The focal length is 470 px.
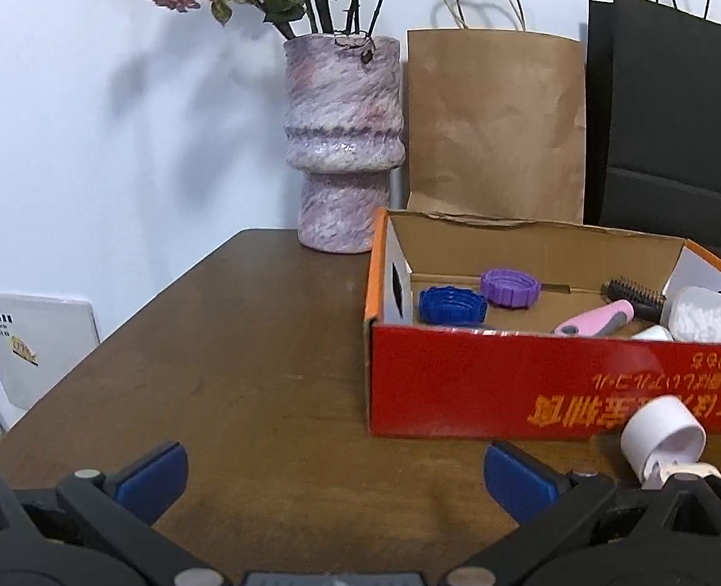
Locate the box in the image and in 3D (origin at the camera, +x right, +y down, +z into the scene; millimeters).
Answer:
(558, 389), at (104, 48, 224)

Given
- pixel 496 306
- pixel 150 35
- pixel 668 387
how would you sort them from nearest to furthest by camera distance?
pixel 668 387, pixel 496 306, pixel 150 35

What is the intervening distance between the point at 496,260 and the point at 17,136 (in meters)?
0.83

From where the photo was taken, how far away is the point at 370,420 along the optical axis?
0.24 meters

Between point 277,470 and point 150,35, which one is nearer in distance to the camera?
point 277,470

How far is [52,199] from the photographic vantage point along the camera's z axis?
0.69 metres

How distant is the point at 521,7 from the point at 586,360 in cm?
45.8

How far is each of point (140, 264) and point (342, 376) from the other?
55.1 centimetres

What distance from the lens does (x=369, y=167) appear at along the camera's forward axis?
47.3 cm

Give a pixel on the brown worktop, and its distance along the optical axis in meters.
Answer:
(246, 364), 0.315 meters

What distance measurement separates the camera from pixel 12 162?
676 mm

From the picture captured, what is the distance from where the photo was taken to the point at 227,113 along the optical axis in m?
0.59

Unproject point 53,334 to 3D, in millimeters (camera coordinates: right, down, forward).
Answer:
(-626, 73, 803)

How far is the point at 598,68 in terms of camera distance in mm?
433

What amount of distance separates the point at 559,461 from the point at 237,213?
0.55 metres

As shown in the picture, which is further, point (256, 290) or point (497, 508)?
point (256, 290)

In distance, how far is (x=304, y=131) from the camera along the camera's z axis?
46.6cm

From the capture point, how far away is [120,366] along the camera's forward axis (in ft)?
1.01

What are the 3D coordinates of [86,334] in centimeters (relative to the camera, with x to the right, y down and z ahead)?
(-52.7, 7.1, 78.5)
